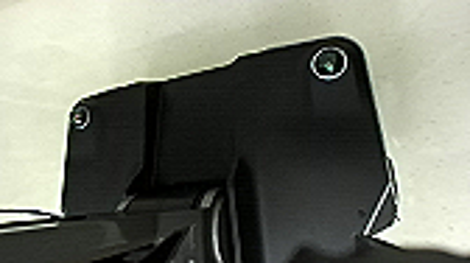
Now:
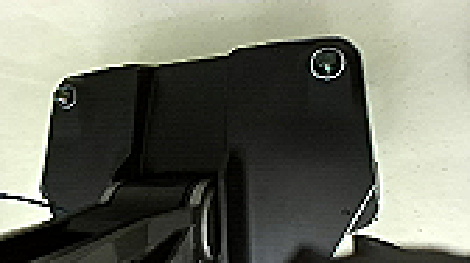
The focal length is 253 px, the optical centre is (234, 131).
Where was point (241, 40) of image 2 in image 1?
[244, 48]
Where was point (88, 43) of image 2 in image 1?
[100, 65]
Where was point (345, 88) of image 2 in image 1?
[349, 86]
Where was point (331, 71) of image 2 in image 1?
[334, 70]
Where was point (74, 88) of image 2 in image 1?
[87, 109]
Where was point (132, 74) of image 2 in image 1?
[141, 90]
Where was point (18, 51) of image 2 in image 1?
[38, 79]
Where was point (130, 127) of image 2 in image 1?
[140, 142]
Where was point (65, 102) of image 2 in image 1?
[80, 122]
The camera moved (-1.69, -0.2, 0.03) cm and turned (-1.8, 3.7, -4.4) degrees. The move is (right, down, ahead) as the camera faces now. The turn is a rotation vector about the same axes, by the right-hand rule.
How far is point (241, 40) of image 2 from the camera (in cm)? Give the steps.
Same point in image 1: (244, 48)
Lens distortion: small
Without the rotation = (244, 48) rotated by (1.8, -3.7, 4.4) degrees = (234, 40)
Disparity in x = 234 − 241 = -7 px, too small to triangulate
Depth by eye ≈ 76.6 cm
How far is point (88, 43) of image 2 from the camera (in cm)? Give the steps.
Same point in image 1: (100, 65)
Lens distortion: small
Without the rotation = (100, 65) rotated by (1.8, -3.7, 4.4) degrees = (83, 43)
Disparity in x = 83 − 88 = -5 px, too small to triangulate
Depth by eye ≈ 90.4 cm
